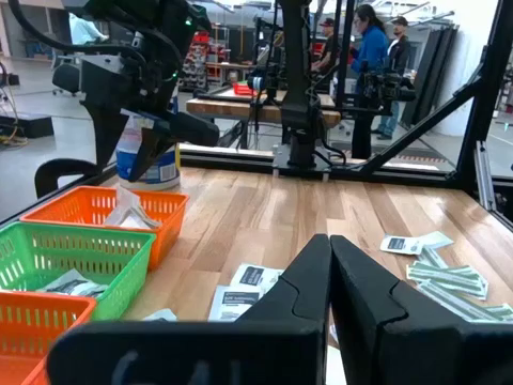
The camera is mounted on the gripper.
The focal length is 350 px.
the on-screen vertical direction for getting the orange basket near (13, 324) to the green basket near (29, 251) is up
Compared with the orange basket near (13, 324), the jaws are further to the right in the image.
Answer: to be horizontally centred in the photo, the green basket near (29, 251) moves right.
